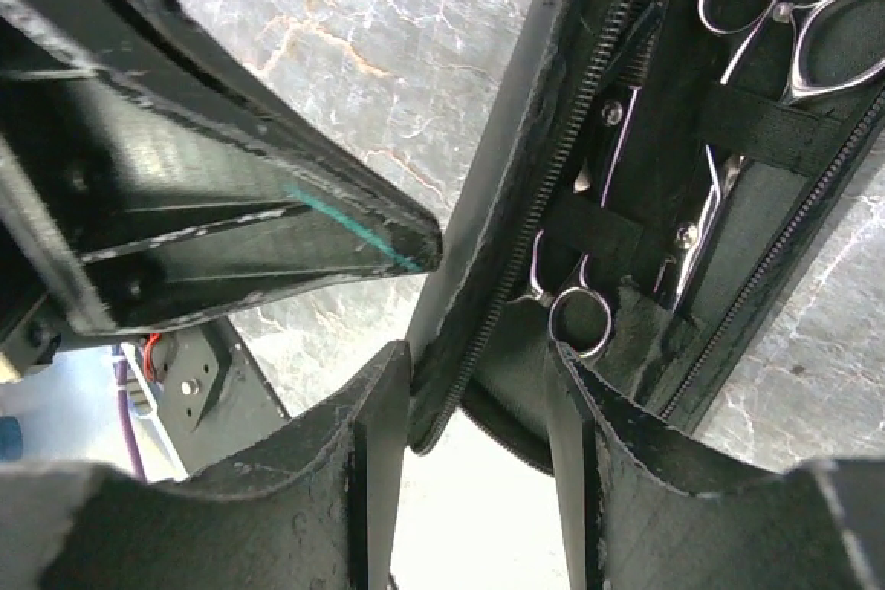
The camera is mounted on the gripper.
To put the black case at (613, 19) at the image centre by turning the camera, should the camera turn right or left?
Right.

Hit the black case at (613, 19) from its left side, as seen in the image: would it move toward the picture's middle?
No.

